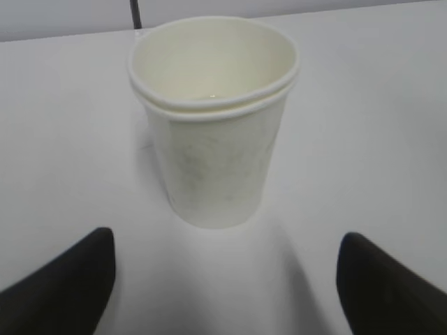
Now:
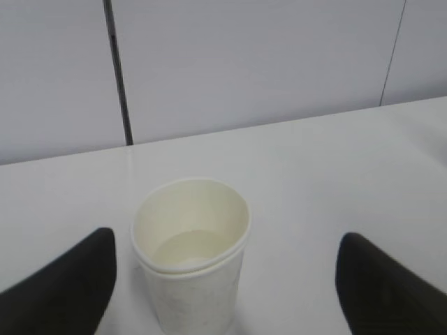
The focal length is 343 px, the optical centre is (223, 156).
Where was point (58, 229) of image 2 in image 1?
[52, 106]
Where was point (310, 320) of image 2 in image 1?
[358, 208]
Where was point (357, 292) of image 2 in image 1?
on the gripper
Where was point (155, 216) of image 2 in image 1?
[163, 62]
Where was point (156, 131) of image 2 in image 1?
[168, 12]
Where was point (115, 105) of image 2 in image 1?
out of view
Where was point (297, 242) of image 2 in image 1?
[340, 128]
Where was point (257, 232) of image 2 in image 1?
[290, 116]
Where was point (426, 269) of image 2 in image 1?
out of view
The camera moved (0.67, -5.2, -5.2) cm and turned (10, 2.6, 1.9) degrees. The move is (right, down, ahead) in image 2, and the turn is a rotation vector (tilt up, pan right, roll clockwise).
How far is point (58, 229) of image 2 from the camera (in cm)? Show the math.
In image 1: (52, 106)
Lens distortion: small
Without the rotation = (52, 106) rotated by (-10, -2.6, -1.9) degrees = (33, 172)
Shift in y = 172 − 229 = -57 px
Pixels from centre = 172 − 156 = 16 px
Depth = (focal length × move down − pixels from centre × move ahead) ÷ shift = (343 × (-5.2) − 16 × (-5.2)) ÷ (-57) = (-1783.6 − (-83.2)) ÷ (-57) = -1700.4 ÷ (-57) = 29.8 cm
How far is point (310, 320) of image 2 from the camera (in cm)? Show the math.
In image 1: (358, 208)
Lens distortion: small
Without the rotation = (358, 208) rotated by (-10, -2.6, -1.9) degrees = (348, 266)
Shift in y = 266 − 320 = -54 px
Pixels from centre = 266 − 156 = 110 px
Depth = (focal length × move down − pixels from centre × move ahead) ÷ shift = (343 × (-5.2) − 110 × (-5.2)) ÷ (-54) = (-1783.6 − (-572)) ÷ (-54) = -1211.6 ÷ (-54) = 22.4 cm
